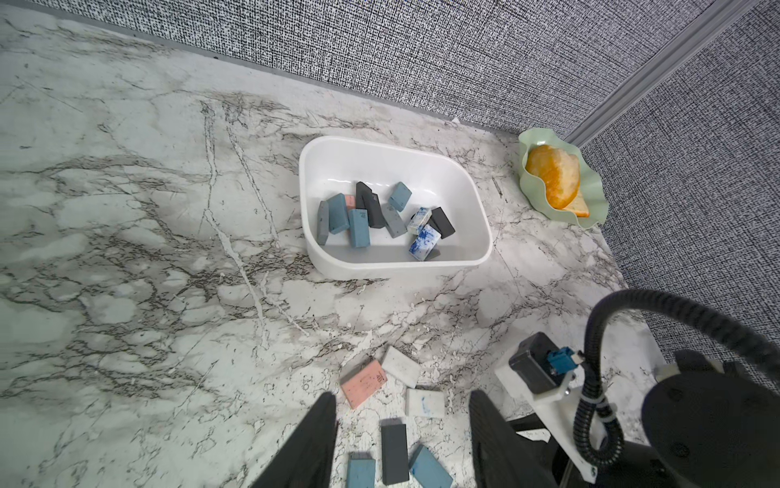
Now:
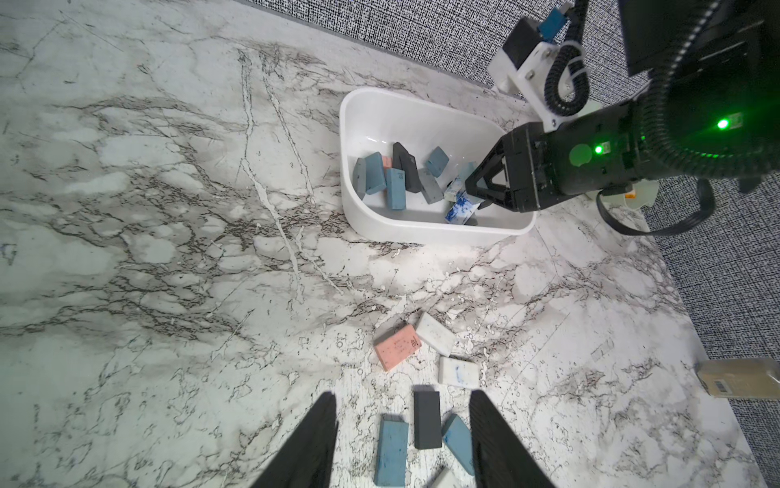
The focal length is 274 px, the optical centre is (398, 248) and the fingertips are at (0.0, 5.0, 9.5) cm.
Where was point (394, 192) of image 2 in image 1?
[357, 231]
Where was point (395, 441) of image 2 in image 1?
[362, 479]
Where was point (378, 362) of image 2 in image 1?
[345, 401]
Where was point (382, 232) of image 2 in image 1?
[345, 273]
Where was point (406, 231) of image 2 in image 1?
[366, 271]
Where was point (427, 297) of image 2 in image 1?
[393, 330]
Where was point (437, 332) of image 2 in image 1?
[402, 365]
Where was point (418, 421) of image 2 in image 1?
[385, 456]
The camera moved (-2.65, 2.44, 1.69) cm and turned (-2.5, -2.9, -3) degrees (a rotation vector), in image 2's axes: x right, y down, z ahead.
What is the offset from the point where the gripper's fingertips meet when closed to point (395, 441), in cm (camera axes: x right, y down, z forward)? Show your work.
Match in image 1: (362, 479)
Lens distortion: small
Corrected for the turn = (362, 479) rotated by (2.5, 2.9, 3) degrees = (366, 456)
Disparity in x = 366 − 395 = -29 px
Pixels from centre = 366 − 398 = -32 px
Depth = (focal length × move right − pixels from centre × move ahead) ÷ disparity = (274 × (-2.65) − (-32) × 1.69) ÷ (-29) = (-726.1 − (-54.08)) ÷ (-29) = -672.02 ÷ (-29) = 23.2 cm
Right of the camera ≈ -0.3 cm
Down from the camera ≈ 15.3 cm
Offset = (right, down, depth) − fingertips = (-0.3, 15.3, 23.2) − (0.0, 5.0, 9.5) = (-0.3, 10.3, 13.7) cm
If I closed now, would that point be between the fingertips? no
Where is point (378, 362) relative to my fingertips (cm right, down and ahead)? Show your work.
Match in image 1: (345, 401)
Lens distortion: small
Corrected for the turn = (345, 401) rotated by (2.5, 2.9, 3) degrees = (353, 382)
Disparity in x = 353 − 378 = -25 px
Pixels from centre = 353 − 398 = -45 px
Depth = (focal length × move right − pixels from centre × move ahead) ÷ disparity = (274 × (-2.65) − (-45) × 1.69) ÷ (-25) = (-726.1 − (-76.05)) ÷ (-25) = -650.05 ÷ (-25) = 26.0 cm
Right of the camera ≈ -1.9 cm
Down from the camera ≈ 10.2 cm
Offset = (right, down, depth) − fingertips = (-1.9, 10.2, 26.0) − (0.0, 5.0, 9.5) = (-1.9, 5.2, 16.5) cm
If I closed now, would that point be between the fingertips? no
